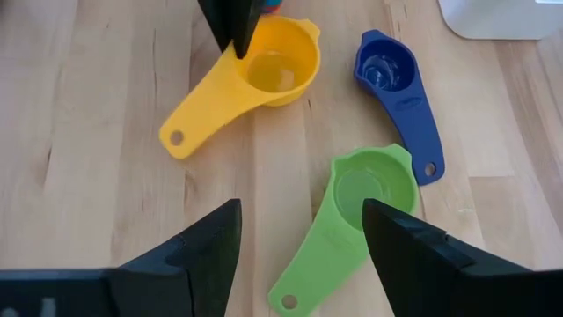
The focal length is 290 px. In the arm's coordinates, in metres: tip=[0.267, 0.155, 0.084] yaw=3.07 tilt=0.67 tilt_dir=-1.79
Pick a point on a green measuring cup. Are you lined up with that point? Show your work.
Green measuring cup: pixel (372, 172)
Spot straight below the gripper: (278, 227)
Offset right in the image ≈ 0.068 m
Offset up in the image ≈ 0.039 m
Image right, in the arm's axes = (cos(yaw), sin(yaw)) = (cos(3.07), sin(3.07)) = (-0.997, 0.072)
Image up, in the arm's axes = (-sin(yaw), cos(yaw)) = (-0.072, -0.997)
Move = offset right · image right + offset up · image up = 0.068 · (-0.997, 0.072) + 0.039 · (-0.072, -0.997) = (-0.071, -0.034) m
New position = tip + move = (0.267, 0.155) + (-0.071, -0.034) = (0.196, 0.121) m
Distance to move = √((-0.071)² + (-0.034)²) = 0.079 m
Lined up (within 0.02 m)? 0.079 ≥ 0.02, so no
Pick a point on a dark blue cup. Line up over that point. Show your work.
Dark blue cup: pixel (385, 70)
Spot straight below the gripper: (278, 227)
Offset right in the image ≈ 0.095 m
Offset up in the image ≈ 0.135 m
Image right, in the arm's axes = (cos(yaw), sin(yaw)) = (cos(3.07), sin(3.07)) = (-0.997, 0.072)
Image up, in the arm's axes = (-sin(yaw), cos(yaw)) = (-0.072, -0.997)
Move = offset right · image right + offset up · image up = 0.095 · (-0.997, 0.072) + 0.135 · (-0.072, -0.997) = (-0.104, -0.128) m
New position = tip + move = (0.267, 0.155) + (-0.104, -0.128) = (0.163, 0.027) m
Distance to move = √((-0.104)² + (-0.128)²) = 0.165 m
Lined up before the move (within 0.02 m)? 0.165 ≥ 0.02, so no
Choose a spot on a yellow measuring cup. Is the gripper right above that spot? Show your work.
Yellow measuring cup: pixel (266, 78)
Spot straight below the gripper: (278, 227)
Offset right in the image ≈ -0.011 m
Offset up in the image ≈ 0.119 m
Image right, in the arm's axes = (cos(yaw), sin(yaw)) = (cos(3.07), sin(3.07)) = (-0.997, 0.072)
Image up, in the arm's axes = (-sin(yaw), cos(yaw)) = (-0.072, -0.997)
Move = offset right · image right + offset up · image up = -0.011 · (-0.997, 0.072) + 0.119 · (-0.072, -0.997) = (0.002, -0.119) m
New position = tip + move = (0.267, 0.155) + (0.002, -0.119) = (0.269, 0.036) m
Distance to move = √(0.002² + (-0.119)²) = 0.119 m
Lined up (within 0.02 m)? 0.119 ≥ 0.02, so no
